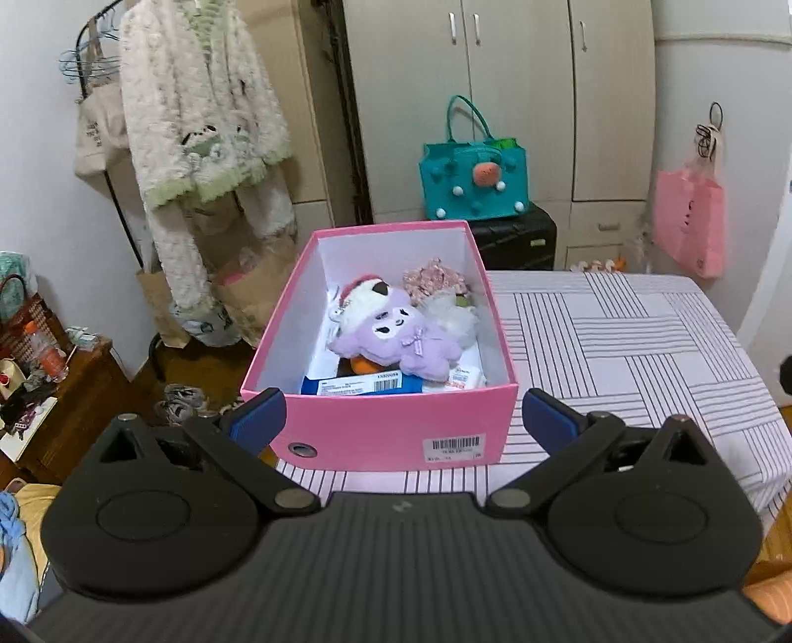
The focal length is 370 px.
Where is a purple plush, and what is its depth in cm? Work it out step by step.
Pixel: (400, 333)
Endpoints: (365, 318), (429, 380)
Size in pixels = √((429 - 365)² + (380 - 318)²) = 89 px
Physical size ≈ 8.7 cm
Distance = focal length × physical size / size in pixels = 370 × 8.7 / 89 = 36.2 cm
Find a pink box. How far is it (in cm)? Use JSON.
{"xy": [377, 432], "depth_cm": 26.0}
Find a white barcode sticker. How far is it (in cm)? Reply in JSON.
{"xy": [469, 447], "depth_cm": 27.2}
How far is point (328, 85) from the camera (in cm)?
112.1
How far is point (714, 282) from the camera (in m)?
0.779
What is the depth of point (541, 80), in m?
0.910
